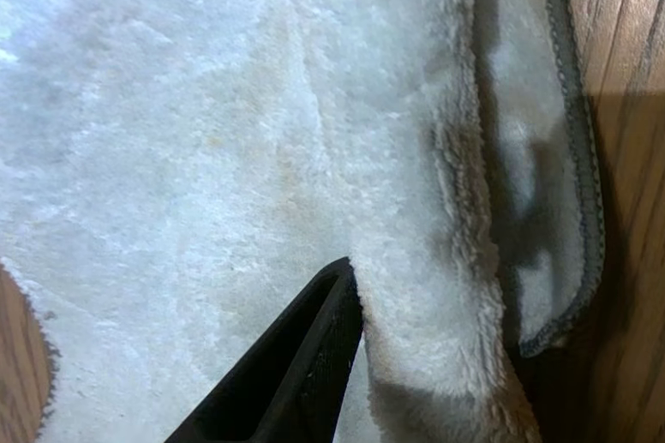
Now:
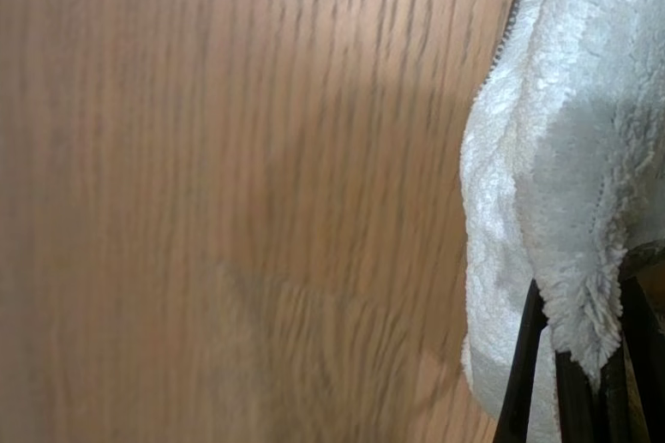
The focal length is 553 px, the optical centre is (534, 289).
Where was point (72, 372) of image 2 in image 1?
out of view
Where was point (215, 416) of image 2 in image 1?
out of view
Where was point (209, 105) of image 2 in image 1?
out of view
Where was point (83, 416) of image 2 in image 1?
out of view
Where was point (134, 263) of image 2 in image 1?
out of view
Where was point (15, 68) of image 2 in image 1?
out of view
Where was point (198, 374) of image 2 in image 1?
out of view
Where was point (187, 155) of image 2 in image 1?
out of view
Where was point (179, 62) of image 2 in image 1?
out of view
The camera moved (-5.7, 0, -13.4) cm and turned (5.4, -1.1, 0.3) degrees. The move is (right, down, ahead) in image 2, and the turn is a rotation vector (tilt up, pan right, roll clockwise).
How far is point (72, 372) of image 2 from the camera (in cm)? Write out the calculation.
Same point in image 1: out of view, so can't triangulate
Estimated depth ≈ 34.6 cm
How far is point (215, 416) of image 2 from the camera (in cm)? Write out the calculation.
Same point in image 1: out of view, so can't triangulate
Estimated depth ≈ 33.4 cm
